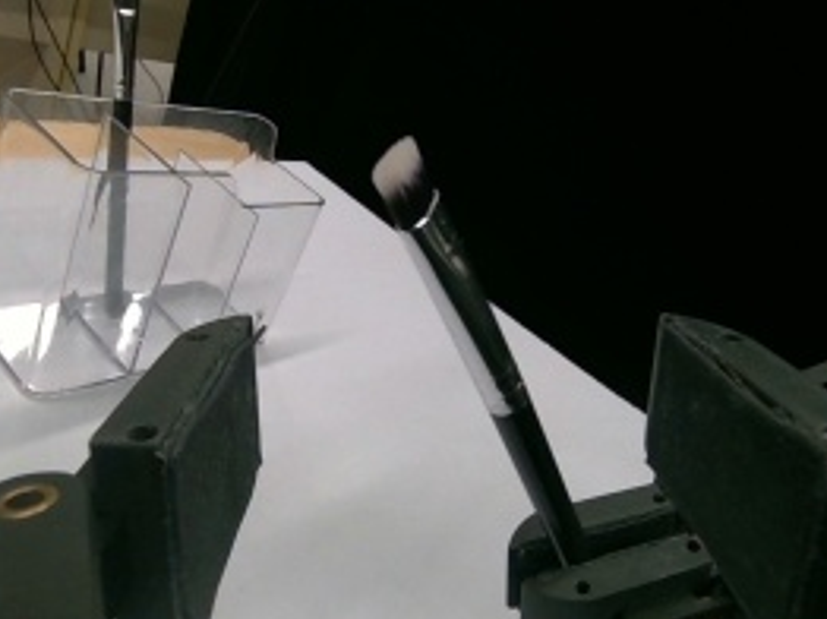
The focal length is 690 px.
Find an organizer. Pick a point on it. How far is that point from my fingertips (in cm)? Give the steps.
Where the fingertips would meet: pixel (444, 364), depth ≈ 11.2 cm
Organizer: pixel (153, 216), depth ≈ 24.8 cm
Forward = object depth − fingertip depth = 24.8 − 11.2 = 13.6 cm
Right of the fingertips ≈ -9.3 cm
Down from the fingertips ≈ -4.6 cm
Distance = √(forward² + right² + down²) = √(13.6² + (-9.3)² + (-4.6)²) = 17.1 cm
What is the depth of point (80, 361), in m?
0.269
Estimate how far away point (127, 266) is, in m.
0.255
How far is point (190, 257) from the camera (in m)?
0.276
